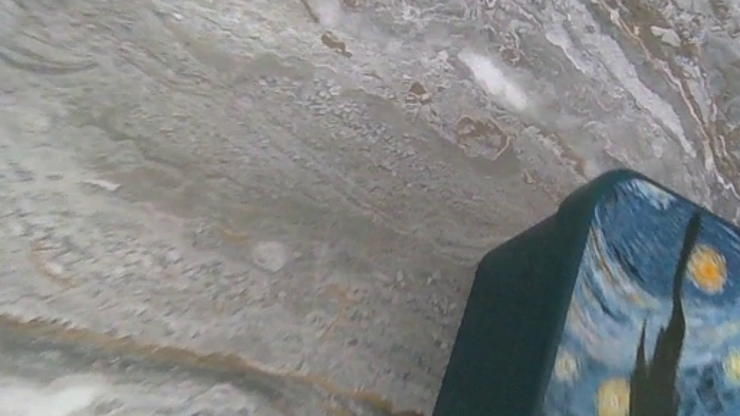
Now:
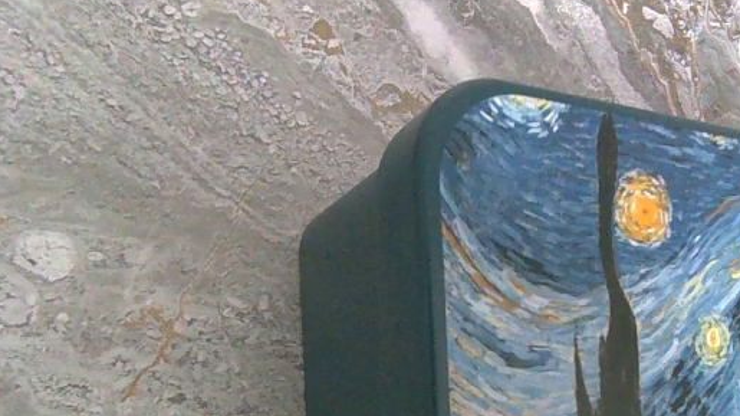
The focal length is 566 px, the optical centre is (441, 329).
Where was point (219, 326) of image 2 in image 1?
[373, 293]
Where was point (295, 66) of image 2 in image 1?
[402, 116]
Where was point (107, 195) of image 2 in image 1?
[299, 215]
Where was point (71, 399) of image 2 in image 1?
[292, 344]
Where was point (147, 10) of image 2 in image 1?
[309, 96]
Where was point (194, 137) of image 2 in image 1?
[345, 172]
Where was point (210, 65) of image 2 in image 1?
[350, 124]
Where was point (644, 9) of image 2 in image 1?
[653, 28]
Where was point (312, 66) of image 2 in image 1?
[413, 114]
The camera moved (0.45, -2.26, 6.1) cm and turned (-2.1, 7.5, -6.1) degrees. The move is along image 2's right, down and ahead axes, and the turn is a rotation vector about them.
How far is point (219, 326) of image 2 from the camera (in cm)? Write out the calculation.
Match in image 1: (373, 293)
Lens distortion: small
With the camera's turn undone = (373, 293) rotated by (2.1, -7.5, 6.1) degrees = (301, 260)
Parallax in x = 301 - 219 = 82 px
Pixels from centre = 301 - 441 = -140 px
Depth = (focal length * move right - pixels from centre * move ahead) / parallax = (566 * 0.45 - (-140) * 6.1) / 82 = (254.7 - (-854)) / 82 = 1108.7 / 82 = 13.5 cm
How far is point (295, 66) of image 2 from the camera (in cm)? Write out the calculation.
Match in image 1: (402, 116)
Lens distortion: small
With the camera's turn undone = (402, 116) rotated by (2.1, -7.5, 6.1) degrees = (350, 81)
Parallax in x = 350 - 295 = 55 px
Pixels from centre = 350 - 441 = -91 px
Depth = (focal length * move right - pixels from centre * move ahead) / parallax = (566 * 0.45 - (-91) * 6.1) / 55 = (254.7 - (-555.1)) / 55 = 809.8 / 55 = 14.7 cm
